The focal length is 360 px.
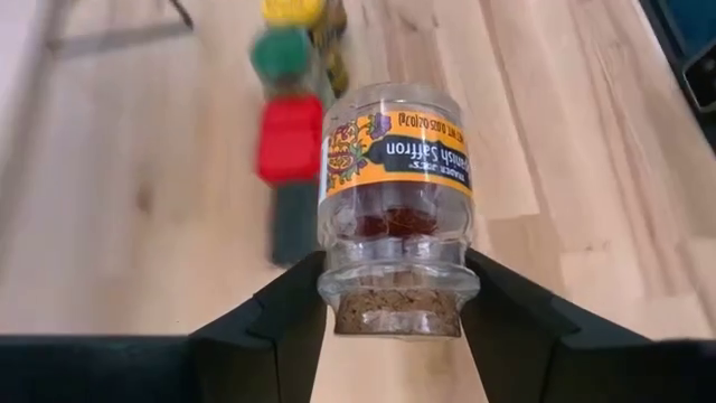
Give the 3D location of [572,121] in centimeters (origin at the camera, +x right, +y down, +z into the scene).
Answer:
(18.6, -7.4, 31.7)

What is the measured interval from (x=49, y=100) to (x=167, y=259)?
28.0 centimetres

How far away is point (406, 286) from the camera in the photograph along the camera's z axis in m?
0.07

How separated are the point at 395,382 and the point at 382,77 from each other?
277 mm

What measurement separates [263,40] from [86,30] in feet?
1.20

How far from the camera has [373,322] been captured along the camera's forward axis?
0.246 ft

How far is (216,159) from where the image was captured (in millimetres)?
364

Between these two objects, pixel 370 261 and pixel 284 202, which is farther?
pixel 284 202

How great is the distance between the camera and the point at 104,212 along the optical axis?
364 millimetres

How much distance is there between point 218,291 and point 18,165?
30.1 cm

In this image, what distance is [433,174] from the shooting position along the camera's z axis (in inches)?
3.22

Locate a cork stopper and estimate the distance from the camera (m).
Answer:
[398,314], 0.074 m

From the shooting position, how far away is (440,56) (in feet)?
1.19

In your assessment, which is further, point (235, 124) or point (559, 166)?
point (235, 124)

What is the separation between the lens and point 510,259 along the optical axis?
0.29m

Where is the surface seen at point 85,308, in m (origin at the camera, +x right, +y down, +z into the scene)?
(-0.254, 0.095, 0.332)

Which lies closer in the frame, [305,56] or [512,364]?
[512,364]

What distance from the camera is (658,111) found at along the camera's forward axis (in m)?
0.31
